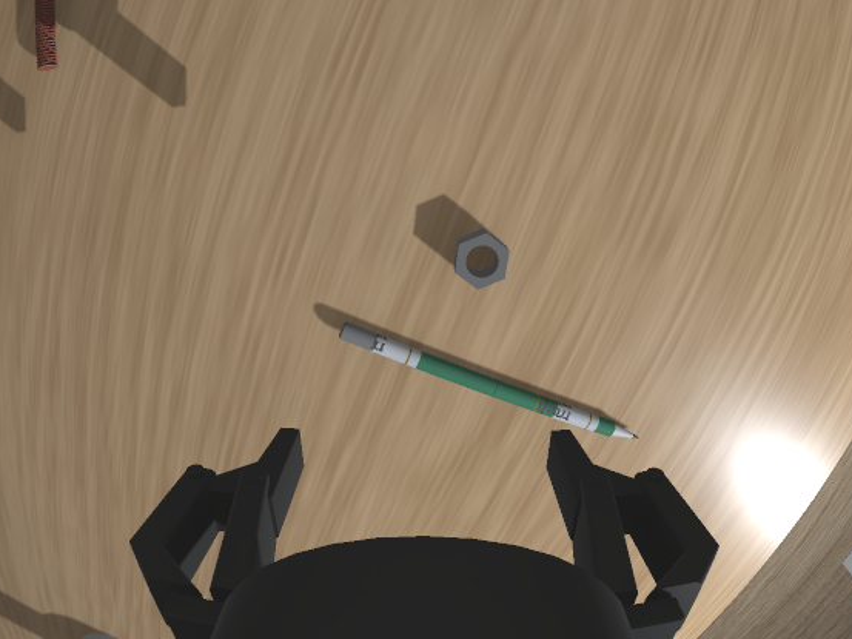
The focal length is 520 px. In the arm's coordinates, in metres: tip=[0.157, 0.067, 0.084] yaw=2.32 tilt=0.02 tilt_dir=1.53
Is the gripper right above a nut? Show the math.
Nut: pixel (492, 270)
Spot straight below the gripper: (423, 344)
Error right in the picture ≈ 0.026 m
Error up in the picture ≈ 0.033 m
Picture right, in the arm's axes = (cos(yaw), sin(yaw)) = (cos(2.32), sin(2.32)) = (-0.681, 0.732)
Picture up, in the arm's axes = (-sin(yaw), cos(yaw)) = (-0.732, -0.681)
Move = error right · picture right + error up · picture up = 0.026 · (-0.681, 0.732) + 0.033 · (-0.732, -0.681) = (-0.042, -0.003) m
New position = tip + move = (0.157, 0.067) + (-0.042, -0.003) = (0.115, 0.064) m
Length of the move = √((-0.042)² + (-0.003)²) = 0.042 m
Lined up (within 0.02 m)? 0.042 ≥ 0.02, so no
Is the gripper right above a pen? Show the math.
Pen: pixel (478, 381)
Spot straight below the gripper: (423, 344)
Error right in the picture ≈ 0.022 m
Error up in the picture ≈ -0.014 m
Picture right, in the arm's axes = (cos(yaw), sin(yaw)) = (cos(2.32), sin(2.32)) = (-0.681, 0.732)
Picture up, in the arm's axes = (-sin(yaw), cos(yaw)) = (-0.732, -0.681)
Move = error right · picture right + error up · picture up = 0.022 · (-0.681, 0.732) + (-0.014) · (-0.732, -0.681) = (-0.005, 0.026) m
New position = tip + move = (0.157, 0.067) + (-0.005, 0.026) = (0.152, 0.093) m
Length of the move = √((-0.005)² + 0.026²) = 0.026 m
Lined up (within 0.02 m)? 0.026 ≥ 0.02, so no
